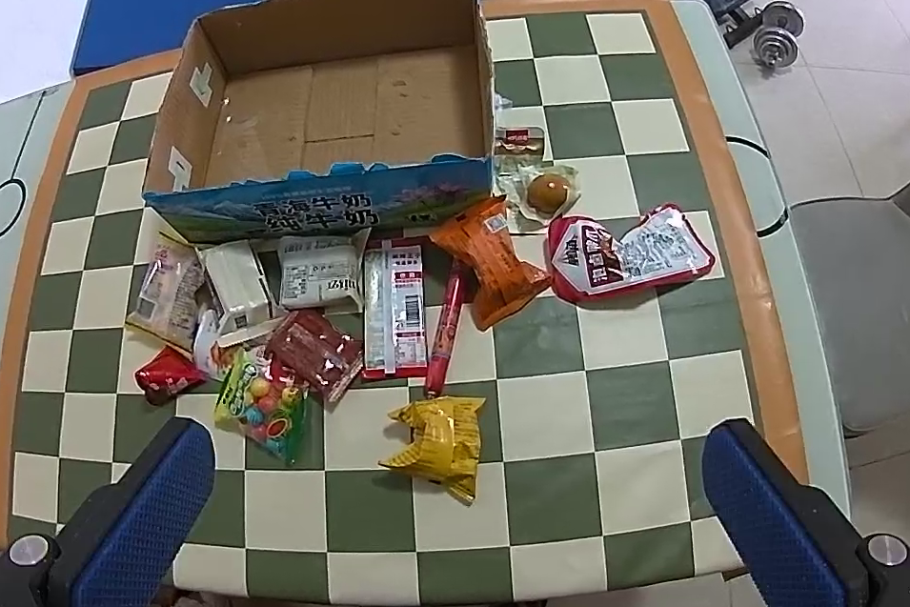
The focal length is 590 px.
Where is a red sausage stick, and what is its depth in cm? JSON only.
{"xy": [444, 328], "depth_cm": 53.9}
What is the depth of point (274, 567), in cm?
45.9
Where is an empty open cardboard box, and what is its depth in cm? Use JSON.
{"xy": [330, 104], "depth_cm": 65.7}
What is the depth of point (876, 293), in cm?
77.5
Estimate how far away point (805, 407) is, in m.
0.480
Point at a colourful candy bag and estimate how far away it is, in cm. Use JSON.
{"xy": [265, 404], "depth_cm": 51.9}
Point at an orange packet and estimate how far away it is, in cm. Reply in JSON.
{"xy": [496, 261], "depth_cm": 53.7}
